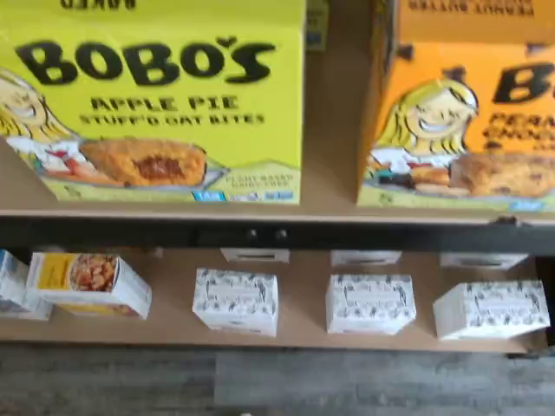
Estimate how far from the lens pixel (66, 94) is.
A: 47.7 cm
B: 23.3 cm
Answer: B: 23.3 cm
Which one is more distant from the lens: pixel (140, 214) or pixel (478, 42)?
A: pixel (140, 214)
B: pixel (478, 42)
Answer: A: pixel (140, 214)
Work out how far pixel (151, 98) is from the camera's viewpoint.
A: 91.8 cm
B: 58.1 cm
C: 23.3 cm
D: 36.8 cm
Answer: C: 23.3 cm
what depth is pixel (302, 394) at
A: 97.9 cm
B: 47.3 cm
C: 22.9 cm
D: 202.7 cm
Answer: A: 97.9 cm
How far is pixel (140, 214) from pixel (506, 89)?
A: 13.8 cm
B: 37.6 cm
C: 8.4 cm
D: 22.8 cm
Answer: D: 22.8 cm
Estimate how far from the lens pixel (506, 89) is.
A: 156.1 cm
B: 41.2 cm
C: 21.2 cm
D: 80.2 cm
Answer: C: 21.2 cm
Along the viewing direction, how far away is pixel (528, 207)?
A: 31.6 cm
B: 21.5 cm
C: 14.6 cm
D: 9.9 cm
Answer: A: 31.6 cm
